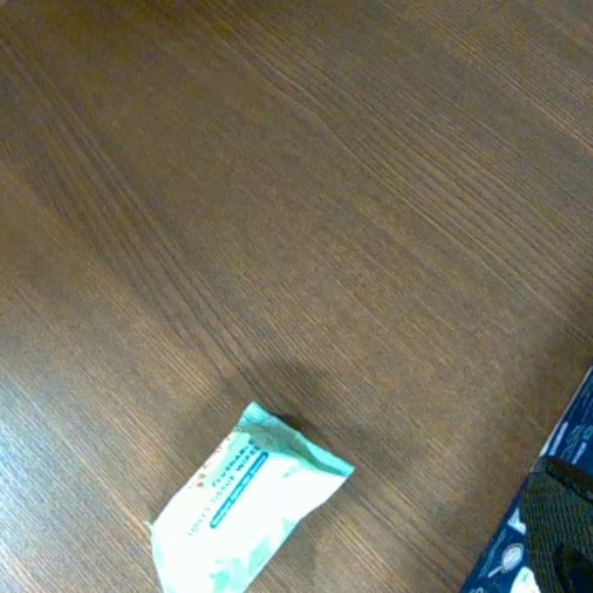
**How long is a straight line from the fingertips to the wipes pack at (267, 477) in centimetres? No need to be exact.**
20 centimeters

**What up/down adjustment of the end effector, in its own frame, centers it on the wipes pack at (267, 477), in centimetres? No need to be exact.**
down: 14 centimeters

